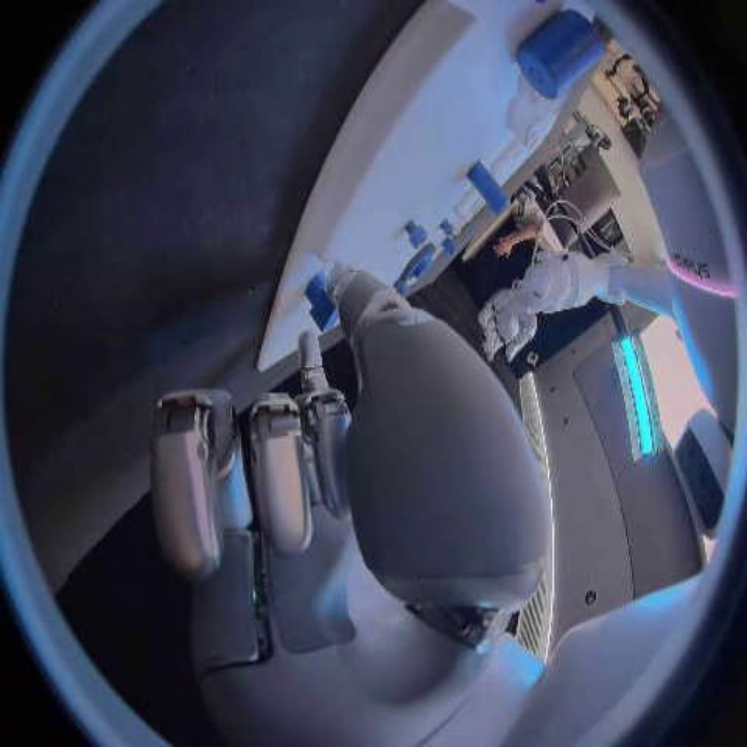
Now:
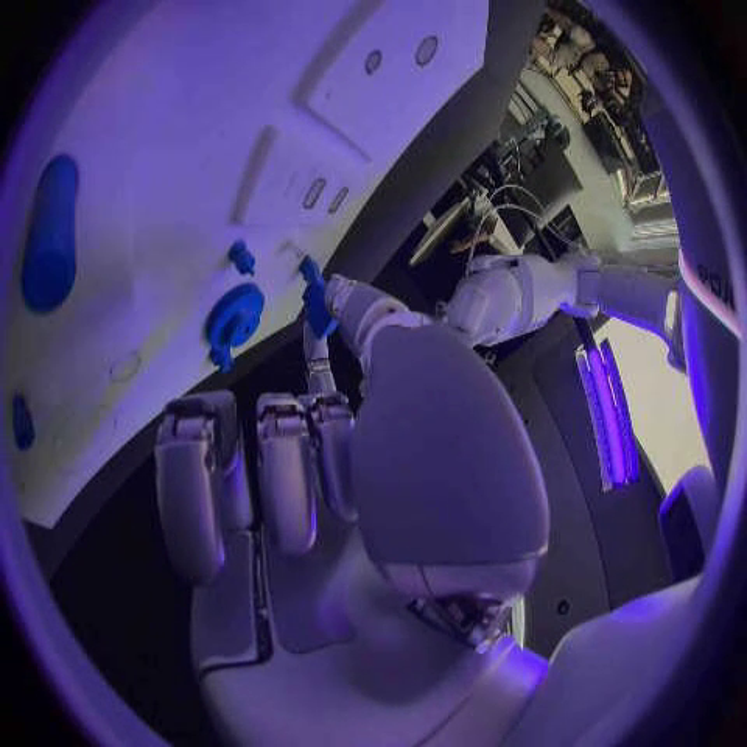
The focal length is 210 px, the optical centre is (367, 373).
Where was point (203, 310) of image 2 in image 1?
[417, 249]
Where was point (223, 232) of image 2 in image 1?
[448, 212]
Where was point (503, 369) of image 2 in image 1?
[545, 369]
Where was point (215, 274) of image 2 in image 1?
[433, 231]
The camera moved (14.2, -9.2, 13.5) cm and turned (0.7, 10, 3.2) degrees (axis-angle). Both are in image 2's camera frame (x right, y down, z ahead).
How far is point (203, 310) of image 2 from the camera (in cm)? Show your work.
In image 1: (417, 249)
Lens distortion: too large to triangulate
Estimated depth ≈ 13.2 cm
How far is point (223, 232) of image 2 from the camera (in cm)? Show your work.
In image 1: (448, 212)
Lens distortion: too large to triangulate
Estimated depth ≈ 10.2 cm
